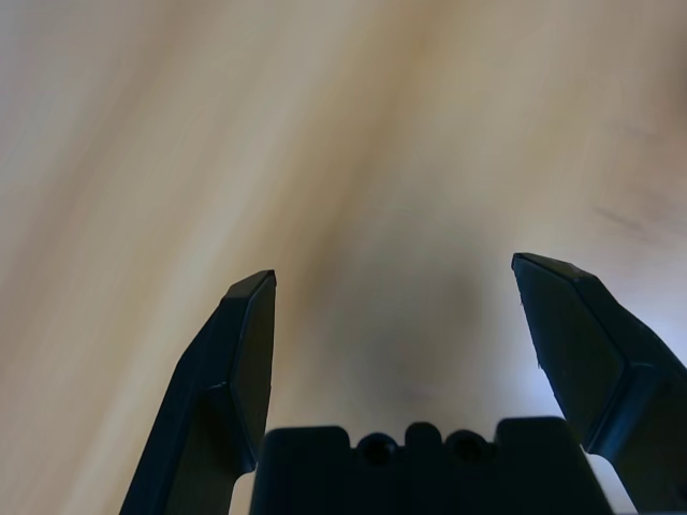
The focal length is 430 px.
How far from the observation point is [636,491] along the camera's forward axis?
7.8 cm

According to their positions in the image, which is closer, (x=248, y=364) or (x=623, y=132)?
(x=248, y=364)

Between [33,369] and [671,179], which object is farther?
[33,369]

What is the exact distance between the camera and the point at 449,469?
0.188ft

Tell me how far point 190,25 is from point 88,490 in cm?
30.4

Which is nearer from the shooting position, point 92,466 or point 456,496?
point 456,496

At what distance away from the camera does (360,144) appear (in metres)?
0.238

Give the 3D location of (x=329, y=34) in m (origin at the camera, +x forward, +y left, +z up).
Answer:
(0.253, 0.009, 0.135)

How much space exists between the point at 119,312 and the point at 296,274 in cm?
12.1

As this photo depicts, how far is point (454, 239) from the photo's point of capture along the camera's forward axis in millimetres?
216

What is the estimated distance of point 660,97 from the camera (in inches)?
7.83

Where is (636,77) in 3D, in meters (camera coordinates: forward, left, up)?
(0.203, -0.141, 0.088)

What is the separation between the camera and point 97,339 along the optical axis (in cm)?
26.6

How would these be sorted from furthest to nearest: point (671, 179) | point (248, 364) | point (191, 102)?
1. point (191, 102)
2. point (671, 179)
3. point (248, 364)

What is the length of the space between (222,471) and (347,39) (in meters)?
0.242

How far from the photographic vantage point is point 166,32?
288 millimetres

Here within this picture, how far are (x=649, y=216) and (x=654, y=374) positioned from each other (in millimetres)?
153

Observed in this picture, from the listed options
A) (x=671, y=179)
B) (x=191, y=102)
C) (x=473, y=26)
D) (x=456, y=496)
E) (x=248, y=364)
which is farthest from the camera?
(x=191, y=102)

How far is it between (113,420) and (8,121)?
0.242 m

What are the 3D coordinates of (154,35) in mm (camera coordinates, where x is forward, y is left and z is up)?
(291, 133, 155)

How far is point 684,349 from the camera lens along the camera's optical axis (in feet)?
0.595

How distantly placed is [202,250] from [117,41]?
0.575 feet

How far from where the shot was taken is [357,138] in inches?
9.39
